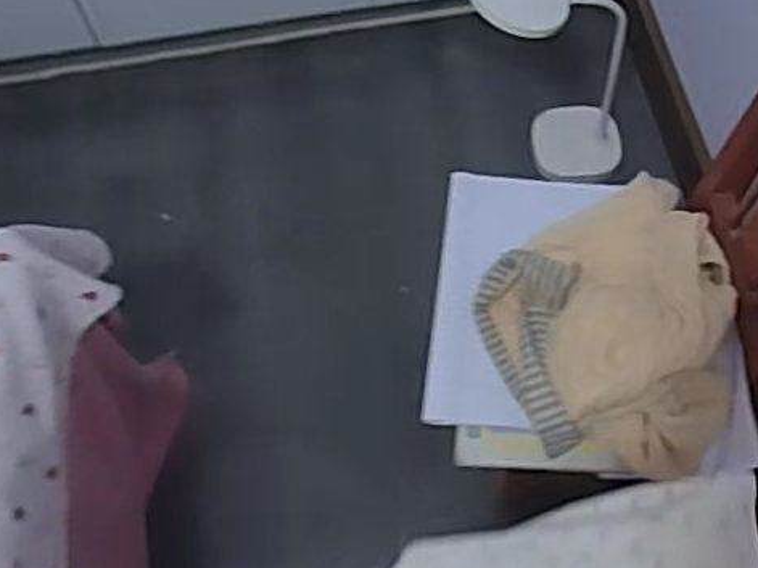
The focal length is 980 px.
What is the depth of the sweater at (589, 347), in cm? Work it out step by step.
Edges: (638, 177), (638, 477)
Real size ≈ 32.2 cm
Size in the image = 477 − 177 = 300 px
Distance from the camera = focal length × real size ÷ size in the image = 980 × 32.2 ÷ 300 = 105.2 cm
